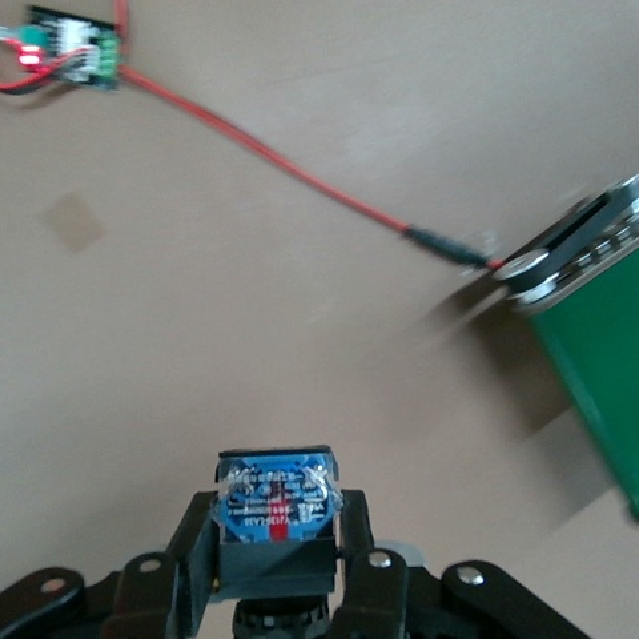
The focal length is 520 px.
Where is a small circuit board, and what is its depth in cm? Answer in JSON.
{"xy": [57, 32], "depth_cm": 27.8}
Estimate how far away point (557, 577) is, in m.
0.37
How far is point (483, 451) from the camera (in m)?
0.35
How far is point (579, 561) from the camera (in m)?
0.38
